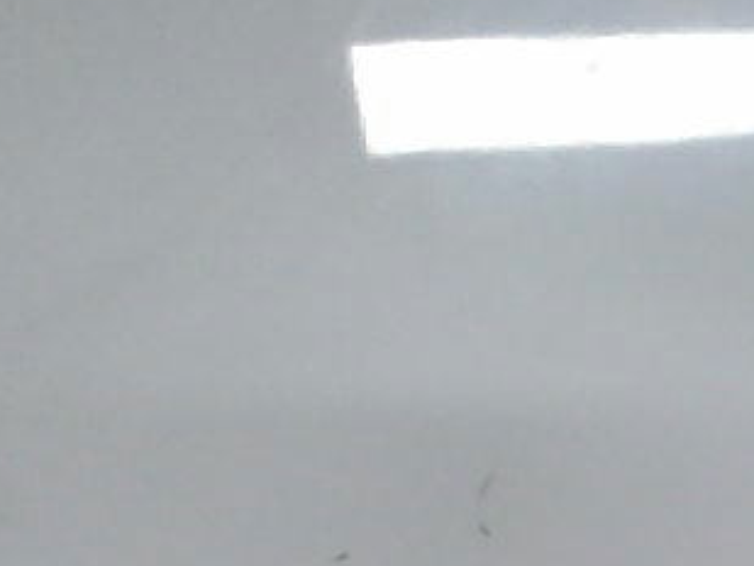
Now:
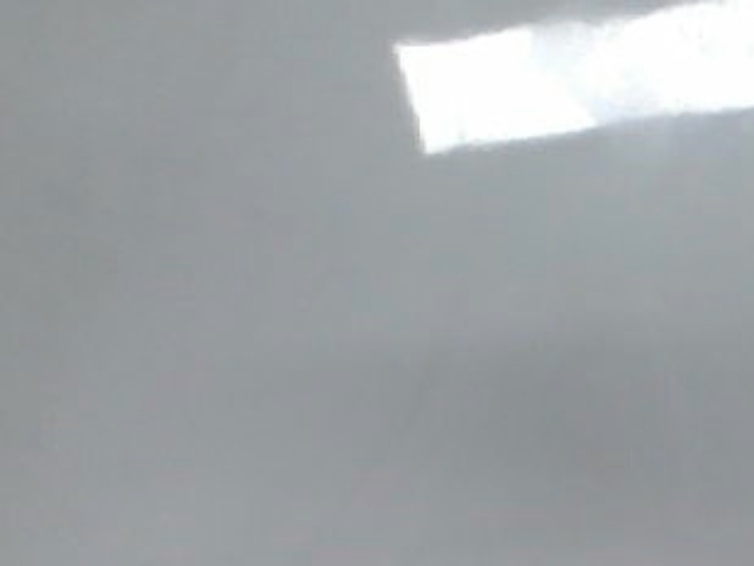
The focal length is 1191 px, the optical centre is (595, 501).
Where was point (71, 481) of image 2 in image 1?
out of view
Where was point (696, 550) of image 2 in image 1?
[621, 251]
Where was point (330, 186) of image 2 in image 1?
out of view
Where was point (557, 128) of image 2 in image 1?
out of view
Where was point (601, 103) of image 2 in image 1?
out of view
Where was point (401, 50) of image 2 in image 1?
out of view
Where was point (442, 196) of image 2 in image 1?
out of view
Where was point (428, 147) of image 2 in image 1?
out of view
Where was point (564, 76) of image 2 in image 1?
out of view
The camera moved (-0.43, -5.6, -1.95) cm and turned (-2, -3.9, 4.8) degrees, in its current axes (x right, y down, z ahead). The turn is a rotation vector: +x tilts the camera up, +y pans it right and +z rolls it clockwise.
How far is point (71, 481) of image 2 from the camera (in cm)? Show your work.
Same point in image 1: out of view, so can't triangulate
Depth ~ 22.0 cm
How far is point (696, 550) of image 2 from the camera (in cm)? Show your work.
Same point in image 1: (621, 251)
Lens distortion: small
With the camera's turn undone = (621, 251) rotated by (2, 3.9, -4.8) degrees = (680, 202)
Disparity in y = 202 - 550 = -348 px
Pixels from centre = 202 - 501 = -299 px
Depth = (focal length * move down - pixels from centre * move ahead) / disparity = (1191 * (-5.6) - (-299) * (-1.95)) / (-348) = (-6669.6 - 583.05) / (-348) = -7252.65 / (-348) = 20.8 cm
